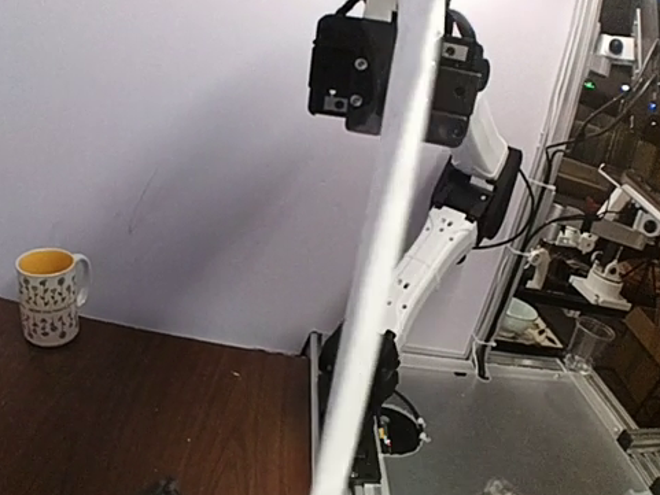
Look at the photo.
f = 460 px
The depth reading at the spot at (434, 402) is 25.4 inches.
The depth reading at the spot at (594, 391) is 29.0 inches.
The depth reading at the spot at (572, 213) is 27.0 inches.
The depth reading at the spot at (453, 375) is 28.5 inches.
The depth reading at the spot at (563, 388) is 29.0 inches.
